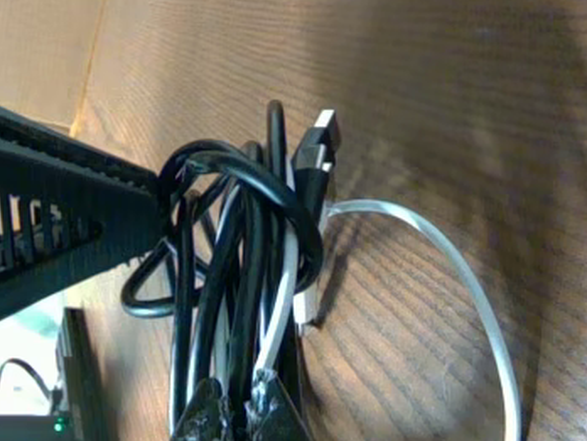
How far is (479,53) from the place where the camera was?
156 millimetres

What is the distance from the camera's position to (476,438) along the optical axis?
0.138 metres

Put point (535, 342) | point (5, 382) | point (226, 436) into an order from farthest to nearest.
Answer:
point (5, 382) → point (535, 342) → point (226, 436)

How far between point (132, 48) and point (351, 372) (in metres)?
0.497

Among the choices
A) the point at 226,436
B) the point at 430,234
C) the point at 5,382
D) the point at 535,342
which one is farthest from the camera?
the point at 5,382

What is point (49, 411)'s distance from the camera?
0.473 meters

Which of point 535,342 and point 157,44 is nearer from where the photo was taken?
point 535,342

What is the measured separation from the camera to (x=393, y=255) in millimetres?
173

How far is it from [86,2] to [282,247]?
2.808ft

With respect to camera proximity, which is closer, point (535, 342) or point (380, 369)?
point (535, 342)

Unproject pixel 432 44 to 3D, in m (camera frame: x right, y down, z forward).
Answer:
(0.041, -0.053, 0.173)

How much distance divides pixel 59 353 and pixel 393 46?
49.9cm

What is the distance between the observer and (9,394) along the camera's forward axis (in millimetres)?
456

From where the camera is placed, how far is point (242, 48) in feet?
0.996

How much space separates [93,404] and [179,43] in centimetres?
31.5

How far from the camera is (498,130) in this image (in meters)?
0.147

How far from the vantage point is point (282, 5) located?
268 millimetres

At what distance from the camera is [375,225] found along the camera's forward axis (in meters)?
0.183

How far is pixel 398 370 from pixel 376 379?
1.0 centimetres

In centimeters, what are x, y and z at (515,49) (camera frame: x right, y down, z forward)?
(5.5, -4.3, 14.6)

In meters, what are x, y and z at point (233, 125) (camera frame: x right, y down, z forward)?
(-0.034, -0.052, 0.299)

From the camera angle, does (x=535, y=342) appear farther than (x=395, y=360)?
No

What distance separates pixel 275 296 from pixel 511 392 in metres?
0.064
